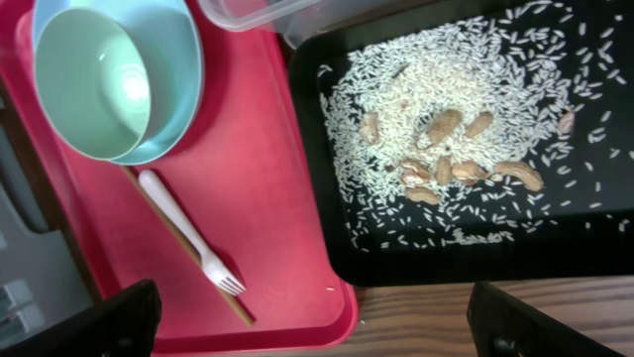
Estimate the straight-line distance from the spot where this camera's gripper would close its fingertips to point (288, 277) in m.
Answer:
0.225

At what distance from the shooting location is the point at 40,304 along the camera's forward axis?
0.356 meters

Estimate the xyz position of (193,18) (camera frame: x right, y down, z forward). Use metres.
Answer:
(-0.096, -0.127, 0.255)

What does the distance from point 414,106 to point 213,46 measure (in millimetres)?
174

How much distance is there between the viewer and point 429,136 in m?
0.236

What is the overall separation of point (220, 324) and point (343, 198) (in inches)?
8.17

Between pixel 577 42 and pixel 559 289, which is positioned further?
pixel 559 289

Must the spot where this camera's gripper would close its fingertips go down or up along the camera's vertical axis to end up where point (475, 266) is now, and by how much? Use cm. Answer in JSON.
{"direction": "down", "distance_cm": 3.3}

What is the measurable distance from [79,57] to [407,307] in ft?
1.207

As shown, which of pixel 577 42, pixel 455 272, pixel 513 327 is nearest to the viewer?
pixel 513 327

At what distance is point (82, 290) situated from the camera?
1.297 ft

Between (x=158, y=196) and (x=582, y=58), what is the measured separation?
36.2 centimetres

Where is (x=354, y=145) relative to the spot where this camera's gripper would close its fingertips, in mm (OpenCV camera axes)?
(33, -61, 165)

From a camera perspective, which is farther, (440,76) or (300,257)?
(300,257)

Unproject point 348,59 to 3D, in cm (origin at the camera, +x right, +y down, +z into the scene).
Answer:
(2.6, -9.0, 24.5)

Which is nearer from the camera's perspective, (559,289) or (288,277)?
(559,289)

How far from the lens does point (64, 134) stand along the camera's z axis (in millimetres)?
281

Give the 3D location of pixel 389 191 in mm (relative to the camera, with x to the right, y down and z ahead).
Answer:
(61, 12, 261)

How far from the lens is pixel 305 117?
23.7 centimetres

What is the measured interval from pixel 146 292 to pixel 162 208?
26.0 centimetres

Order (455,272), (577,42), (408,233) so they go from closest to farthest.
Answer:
1. (577,42)
2. (455,272)
3. (408,233)

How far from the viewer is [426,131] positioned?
0.236 metres

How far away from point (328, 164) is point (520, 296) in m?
0.187

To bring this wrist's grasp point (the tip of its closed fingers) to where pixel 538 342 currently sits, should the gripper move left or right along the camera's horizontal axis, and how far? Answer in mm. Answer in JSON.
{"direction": "right", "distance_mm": 47}

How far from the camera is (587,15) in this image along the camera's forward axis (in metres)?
0.198

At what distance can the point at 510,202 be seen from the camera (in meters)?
0.237

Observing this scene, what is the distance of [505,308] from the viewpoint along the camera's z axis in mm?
77
